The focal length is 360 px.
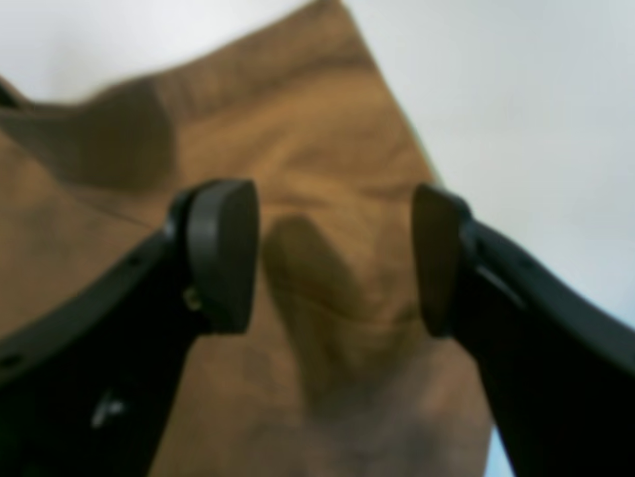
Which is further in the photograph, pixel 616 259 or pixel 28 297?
pixel 28 297

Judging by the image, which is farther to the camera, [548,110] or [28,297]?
[28,297]

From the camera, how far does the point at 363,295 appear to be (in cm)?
14.0

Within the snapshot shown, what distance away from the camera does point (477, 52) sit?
121 millimetres

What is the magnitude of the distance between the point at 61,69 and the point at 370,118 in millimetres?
125

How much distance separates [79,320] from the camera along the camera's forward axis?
0.062 m

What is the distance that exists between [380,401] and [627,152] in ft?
0.412

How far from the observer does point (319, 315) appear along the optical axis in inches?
5.68

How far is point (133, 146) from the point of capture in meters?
0.146

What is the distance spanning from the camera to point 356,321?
0.141m

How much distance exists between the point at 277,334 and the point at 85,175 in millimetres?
102

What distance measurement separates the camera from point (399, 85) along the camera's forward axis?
127 mm

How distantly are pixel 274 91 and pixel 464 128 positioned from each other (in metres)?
0.070

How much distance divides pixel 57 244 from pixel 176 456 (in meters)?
0.109

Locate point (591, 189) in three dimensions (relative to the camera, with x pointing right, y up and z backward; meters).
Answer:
(0.094, 0.017, -0.120)

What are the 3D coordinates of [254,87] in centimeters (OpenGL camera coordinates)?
(-2.3, 5.6, -13.5)

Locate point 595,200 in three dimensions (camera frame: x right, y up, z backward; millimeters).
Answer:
(96, 13, -121)

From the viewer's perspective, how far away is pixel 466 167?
126mm

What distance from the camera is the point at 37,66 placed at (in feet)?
0.488

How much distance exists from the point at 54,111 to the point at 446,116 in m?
0.151
